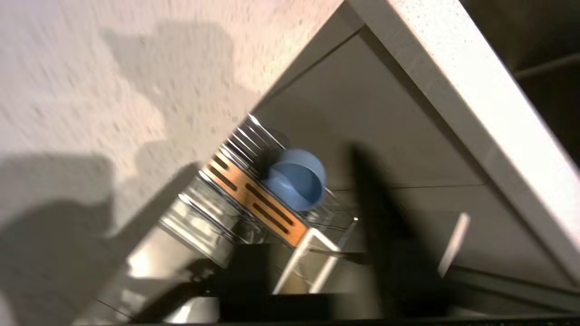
1. How far back from the lens is pixel (72, 207)?
A) 17.2 centimetres
B) 8.3 centimetres
A)
2. how about pixel (66, 272), is it farther than 40 centimetres from the camera
A) Yes
B) No
B)
3. Is the separation between pixel (99, 245) and the camera under 13 centimetres?
A) No
B) Yes
A)
4. Give the depth of pixel (52, 222) relative to the camera.
A) 8.9 centimetres
B) 16.8 centimetres
B)
5. How far into the scene is pixel (41, 258), counting from the camera?
A) 16.7 centimetres
B) 8.0 centimetres
C) 34.9 centimetres
A)
6. How far is pixel (41, 258) located from pixel (114, 245)?
A) 3.7 centimetres
B) 2.2 centimetres
C) 1.3 centimetres
D) 0.8 centimetres
A)
7. Checking: how far is pixel (52, 222) from pixel (99, 245)?
A) 2.8 centimetres
B) 7.8 centimetres
C) 5.5 centimetres
D) 3.9 centimetres
A)
8. I want to know how far pixel (114, 245) is from the camera.
A) 12.6 centimetres
B) 18.1 centimetres
C) 8.8 centimetres
B)
